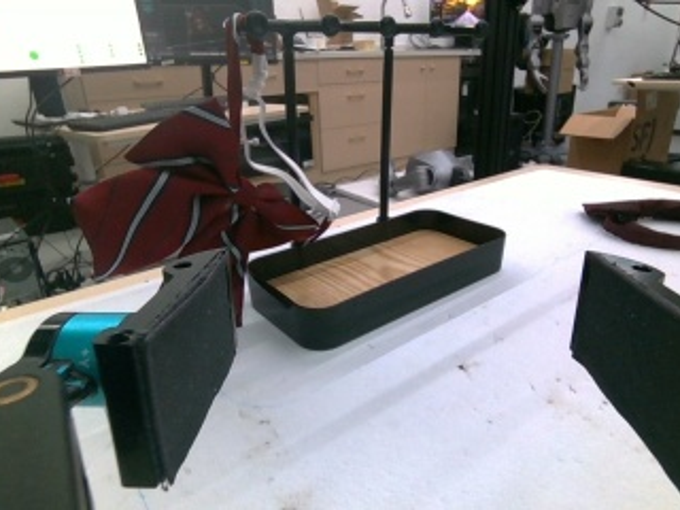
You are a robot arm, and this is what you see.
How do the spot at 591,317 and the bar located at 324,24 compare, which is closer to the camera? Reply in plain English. Of the spot at 591,317 and the bar located at 324,24, the camera is closer to the spot at 591,317.
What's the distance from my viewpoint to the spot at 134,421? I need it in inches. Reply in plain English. The spot at 134,421 sits 2.7 inches from the camera.
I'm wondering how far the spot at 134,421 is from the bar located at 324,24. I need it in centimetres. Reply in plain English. From the bar located at 324,24 to the spot at 134,421 it is 27.5 centimetres.
